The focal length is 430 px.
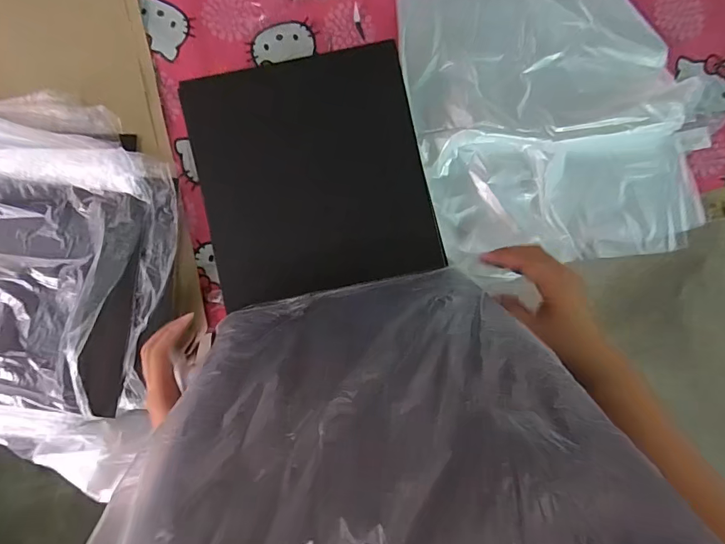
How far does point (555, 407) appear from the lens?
0.754ft

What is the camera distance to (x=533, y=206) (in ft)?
1.70

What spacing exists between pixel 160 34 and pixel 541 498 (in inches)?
24.43

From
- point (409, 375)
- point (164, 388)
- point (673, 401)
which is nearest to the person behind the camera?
point (409, 375)

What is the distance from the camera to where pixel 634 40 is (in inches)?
21.16

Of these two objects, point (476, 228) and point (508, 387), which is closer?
point (508, 387)

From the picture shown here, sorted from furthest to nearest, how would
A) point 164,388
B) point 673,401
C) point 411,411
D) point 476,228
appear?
point 673,401 > point 476,228 > point 164,388 > point 411,411

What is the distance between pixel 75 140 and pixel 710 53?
76.8 cm

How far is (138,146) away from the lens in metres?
0.53

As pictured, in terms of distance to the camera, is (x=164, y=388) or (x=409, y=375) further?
(x=164, y=388)

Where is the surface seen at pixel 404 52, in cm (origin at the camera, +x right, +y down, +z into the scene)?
(5.1, -26.7, 54.1)

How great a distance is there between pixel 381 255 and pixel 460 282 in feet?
0.68

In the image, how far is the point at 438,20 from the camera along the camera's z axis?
1.783 ft

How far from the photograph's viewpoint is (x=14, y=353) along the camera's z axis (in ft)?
1.51

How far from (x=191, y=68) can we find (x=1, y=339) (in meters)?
0.38

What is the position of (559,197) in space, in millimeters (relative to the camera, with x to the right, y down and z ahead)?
(233, -87, 516)

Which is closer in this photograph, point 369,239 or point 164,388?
point 164,388

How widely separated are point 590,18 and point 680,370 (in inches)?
46.68

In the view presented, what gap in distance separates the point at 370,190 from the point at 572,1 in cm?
33.3

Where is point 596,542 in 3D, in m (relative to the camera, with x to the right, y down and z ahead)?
(0.088, 0.102, 0.157)

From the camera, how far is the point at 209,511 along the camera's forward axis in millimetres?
210

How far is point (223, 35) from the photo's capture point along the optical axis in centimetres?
54.4

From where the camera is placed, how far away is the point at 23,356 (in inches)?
18.24
